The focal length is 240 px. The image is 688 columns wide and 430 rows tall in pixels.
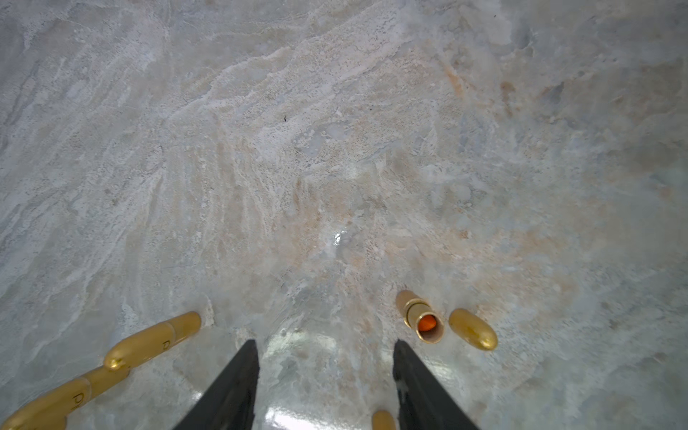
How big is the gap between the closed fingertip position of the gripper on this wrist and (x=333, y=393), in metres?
0.131

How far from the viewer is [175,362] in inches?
8.20

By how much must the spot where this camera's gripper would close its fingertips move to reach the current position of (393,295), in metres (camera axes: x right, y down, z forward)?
(0.053, 0.012, 0.105)

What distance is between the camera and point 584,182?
0.198 metres

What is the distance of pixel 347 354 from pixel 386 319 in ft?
0.138

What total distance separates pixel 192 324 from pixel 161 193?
0.379 ft

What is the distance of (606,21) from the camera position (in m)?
0.210

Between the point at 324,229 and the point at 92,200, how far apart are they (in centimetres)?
22.4

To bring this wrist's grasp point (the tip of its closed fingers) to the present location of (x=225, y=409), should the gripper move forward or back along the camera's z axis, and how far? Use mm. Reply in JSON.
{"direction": "back", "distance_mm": 30}

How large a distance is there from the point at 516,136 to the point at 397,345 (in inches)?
8.16

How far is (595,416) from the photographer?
0.586 feet

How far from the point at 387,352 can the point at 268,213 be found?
0.148m

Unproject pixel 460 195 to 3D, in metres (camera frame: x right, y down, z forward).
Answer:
(0.112, -0.016, 0.205)

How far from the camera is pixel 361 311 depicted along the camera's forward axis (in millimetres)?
201

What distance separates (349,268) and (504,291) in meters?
0.126

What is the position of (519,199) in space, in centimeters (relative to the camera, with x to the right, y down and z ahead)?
(15.9, -1.3, 20.0)

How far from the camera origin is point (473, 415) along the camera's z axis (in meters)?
0.185

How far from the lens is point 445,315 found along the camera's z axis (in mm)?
195

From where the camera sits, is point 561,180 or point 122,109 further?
point 122,109

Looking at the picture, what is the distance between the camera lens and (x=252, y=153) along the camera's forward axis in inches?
8.81

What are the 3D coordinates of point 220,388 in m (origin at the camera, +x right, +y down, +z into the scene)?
(-0.031, 0.047, 0.070)

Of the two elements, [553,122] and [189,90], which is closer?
[553,122]

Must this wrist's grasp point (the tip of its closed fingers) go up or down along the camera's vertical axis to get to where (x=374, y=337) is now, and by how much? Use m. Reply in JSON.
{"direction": "down", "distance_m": 0.043}

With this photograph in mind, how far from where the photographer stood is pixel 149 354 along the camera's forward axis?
15.9 cm

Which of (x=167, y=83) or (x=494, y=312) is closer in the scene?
(x=494, y=312)
